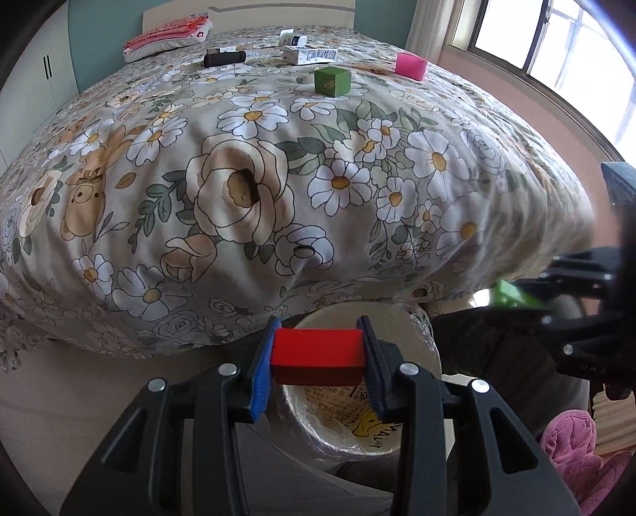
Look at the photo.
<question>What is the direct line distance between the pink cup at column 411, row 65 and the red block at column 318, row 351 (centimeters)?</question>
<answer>53.9 centimeters</answer>
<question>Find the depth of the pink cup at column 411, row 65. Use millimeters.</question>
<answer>345 millimeters</answer>
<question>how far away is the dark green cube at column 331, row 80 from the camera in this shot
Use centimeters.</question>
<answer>20.4 centimeters</answer>
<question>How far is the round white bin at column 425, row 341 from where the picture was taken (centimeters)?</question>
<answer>33.6 centimeters</answer>
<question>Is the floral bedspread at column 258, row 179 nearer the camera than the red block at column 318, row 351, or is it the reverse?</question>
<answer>the red block</answer>
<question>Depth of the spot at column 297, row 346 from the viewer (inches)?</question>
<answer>3.8 inches</answer>
